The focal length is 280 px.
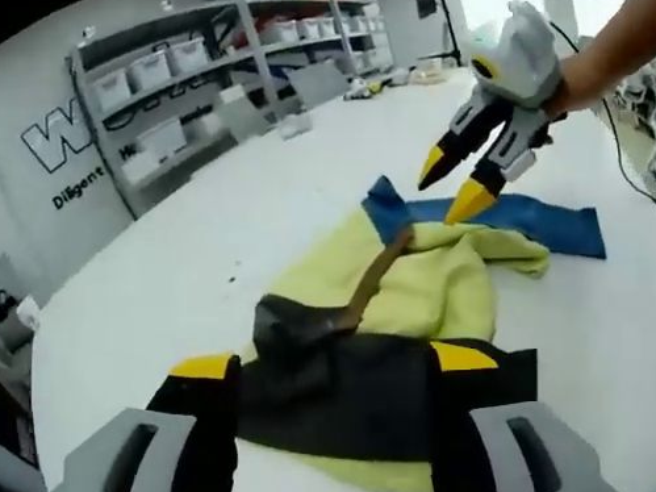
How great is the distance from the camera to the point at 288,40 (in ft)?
7.552

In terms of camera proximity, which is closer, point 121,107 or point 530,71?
point 530,71

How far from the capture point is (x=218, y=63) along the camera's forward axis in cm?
174.6

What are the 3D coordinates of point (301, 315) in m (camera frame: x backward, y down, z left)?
(-0.247, 0.063, 0.024)

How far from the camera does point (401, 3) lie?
3583 mm

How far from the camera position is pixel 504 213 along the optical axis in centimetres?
29.8

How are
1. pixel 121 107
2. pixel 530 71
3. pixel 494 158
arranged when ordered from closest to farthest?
pixel 530 71 < pixel 494 158 < pixel 121 107

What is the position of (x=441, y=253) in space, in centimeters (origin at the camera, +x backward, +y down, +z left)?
(-28.9, 0.9, -12.4)

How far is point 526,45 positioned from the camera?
12.1cm

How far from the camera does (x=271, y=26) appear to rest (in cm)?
220.0

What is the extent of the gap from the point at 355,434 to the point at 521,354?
0.470 ft

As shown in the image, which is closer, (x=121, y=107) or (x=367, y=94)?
(x=367, y=94)

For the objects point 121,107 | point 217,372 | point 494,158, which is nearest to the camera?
point 217,372

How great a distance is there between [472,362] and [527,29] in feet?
0.698

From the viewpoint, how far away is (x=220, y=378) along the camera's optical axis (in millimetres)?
85

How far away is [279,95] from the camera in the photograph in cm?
275.3

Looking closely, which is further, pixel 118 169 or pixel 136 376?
pixel 118 169

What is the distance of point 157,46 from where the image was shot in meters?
1.754

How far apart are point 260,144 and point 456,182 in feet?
2.481

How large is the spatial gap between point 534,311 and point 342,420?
7.51 inches

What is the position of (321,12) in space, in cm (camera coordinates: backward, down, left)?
(-297.8, -332.5, 10.0)

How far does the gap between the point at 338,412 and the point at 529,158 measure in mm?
249

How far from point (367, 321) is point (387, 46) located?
5.270 metres
